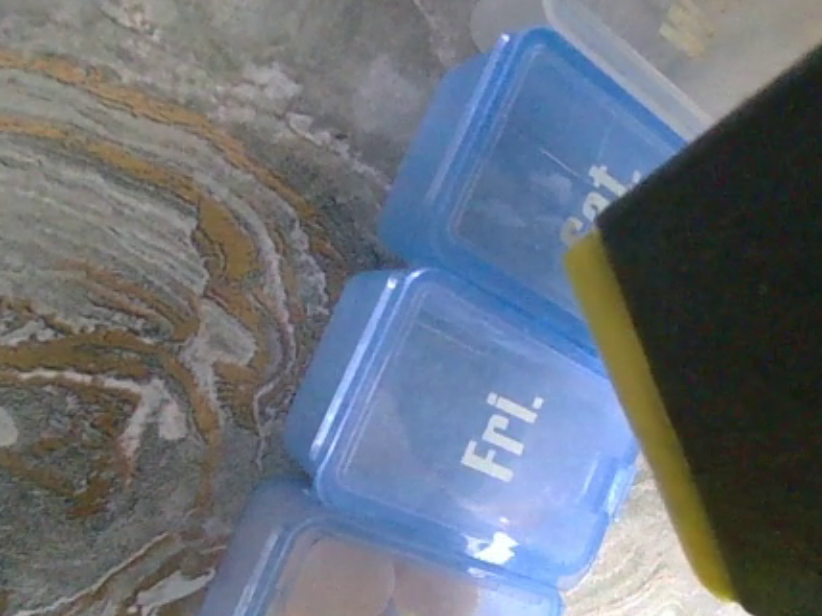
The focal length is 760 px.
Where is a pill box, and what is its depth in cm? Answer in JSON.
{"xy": [450, 421], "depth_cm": 8.4}
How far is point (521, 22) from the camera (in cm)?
8.5
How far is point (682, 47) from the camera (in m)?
0.088
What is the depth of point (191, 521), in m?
0.096
